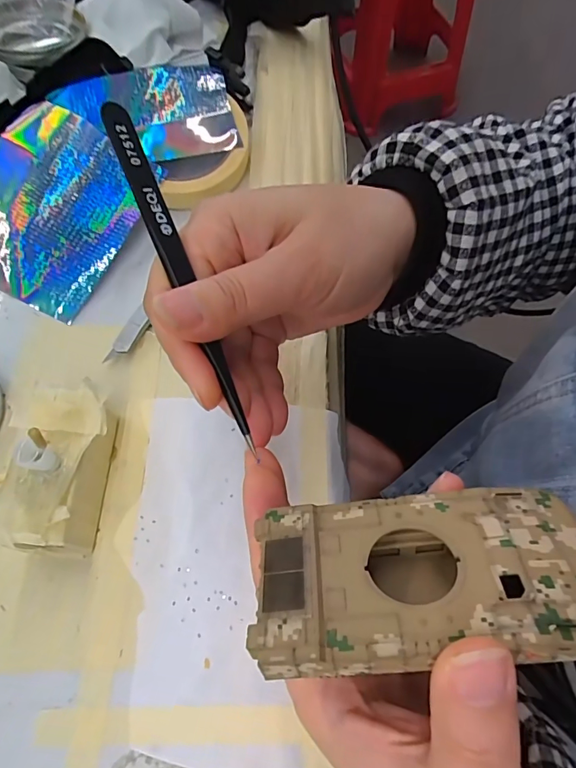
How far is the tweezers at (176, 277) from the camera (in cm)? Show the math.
Edges: (109, 101), (254, 453)
Physical size parallel to the image plane ≈ 13.8 cm
Size in pixels = √((254 - 109)² + (453 - 101)²) = 381 px
Focal length ≈ 440 px
Depth = focal length × physical size / size in pixels = 440 × 13.8 / 381 = 15.9 cm
